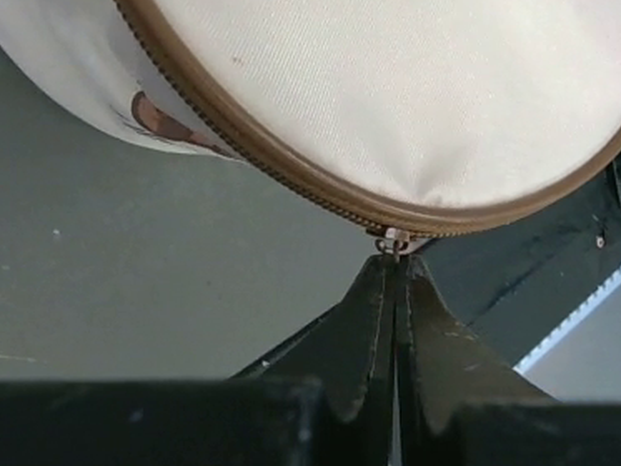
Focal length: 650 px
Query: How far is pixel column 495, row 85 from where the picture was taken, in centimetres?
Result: That's 13.2 cm.
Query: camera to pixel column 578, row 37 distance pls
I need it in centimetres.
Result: About 14.3 cm.
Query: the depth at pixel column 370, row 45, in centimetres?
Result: It's about 11.8 cm away.
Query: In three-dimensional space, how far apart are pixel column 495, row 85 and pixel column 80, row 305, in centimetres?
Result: Somewhere around 20.7 cm.
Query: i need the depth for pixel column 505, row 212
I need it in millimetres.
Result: 134 mm, roughly.
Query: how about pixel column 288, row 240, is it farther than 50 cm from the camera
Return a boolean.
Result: False
